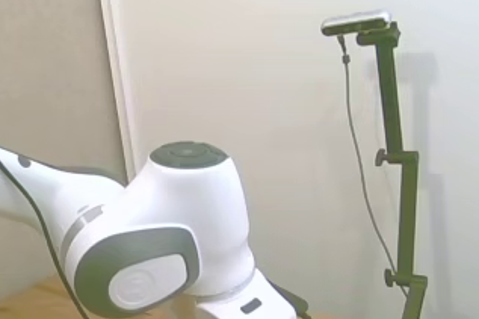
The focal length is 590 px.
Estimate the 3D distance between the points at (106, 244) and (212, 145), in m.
0.131
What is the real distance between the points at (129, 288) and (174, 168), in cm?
10.6
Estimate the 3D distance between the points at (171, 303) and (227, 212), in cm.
19.2
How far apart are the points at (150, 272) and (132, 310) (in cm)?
3.7
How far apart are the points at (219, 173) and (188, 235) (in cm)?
5.9
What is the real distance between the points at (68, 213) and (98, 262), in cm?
7.9
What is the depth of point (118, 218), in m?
0.497
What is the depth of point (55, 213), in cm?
56.5
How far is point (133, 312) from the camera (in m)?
0.503
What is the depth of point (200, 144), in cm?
53.3
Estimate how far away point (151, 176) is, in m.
0.506
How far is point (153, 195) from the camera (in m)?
0.500
